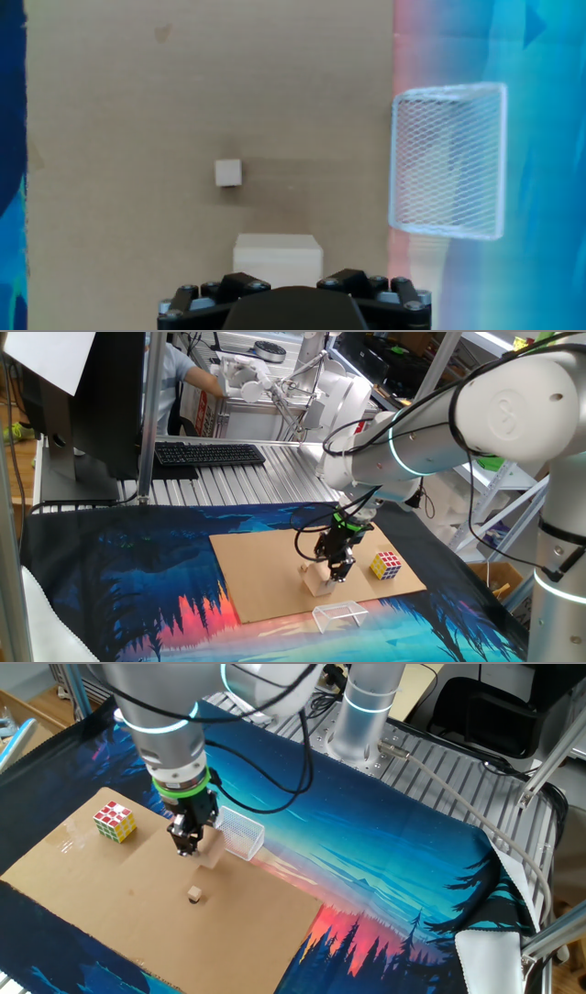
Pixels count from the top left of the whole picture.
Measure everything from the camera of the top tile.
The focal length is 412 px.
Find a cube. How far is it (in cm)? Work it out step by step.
Location: (229, 173)
Edge pixels: (214, 173), (242, 173)
Size in the image = 242 − 214 = 28 px
Actual size ≈ 2.1 cm
Distance = focal length × actual size / size in the image = 412 × 2.1 / 28 = 30.9 cm
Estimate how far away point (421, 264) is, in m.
0.36
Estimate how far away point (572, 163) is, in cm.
36.9
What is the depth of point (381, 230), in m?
0.35
